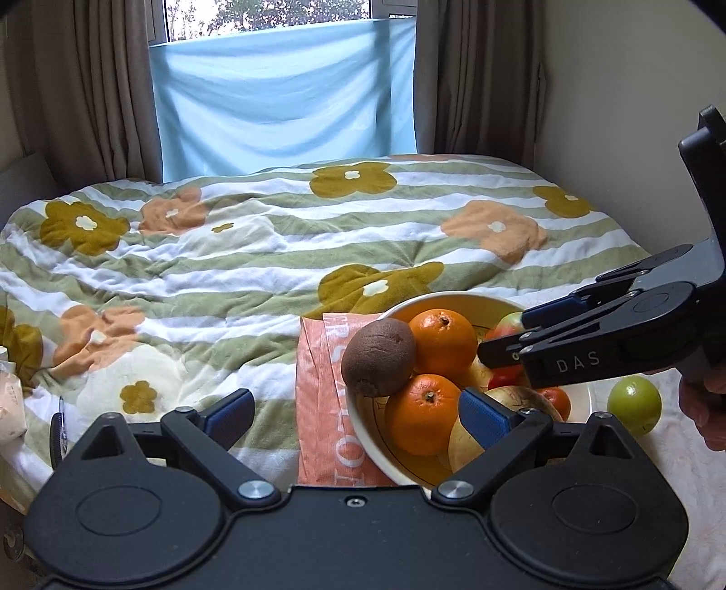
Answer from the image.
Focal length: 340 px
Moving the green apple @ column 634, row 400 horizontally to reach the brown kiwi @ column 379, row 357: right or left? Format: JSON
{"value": "left"}

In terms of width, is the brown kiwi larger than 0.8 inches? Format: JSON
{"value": true}

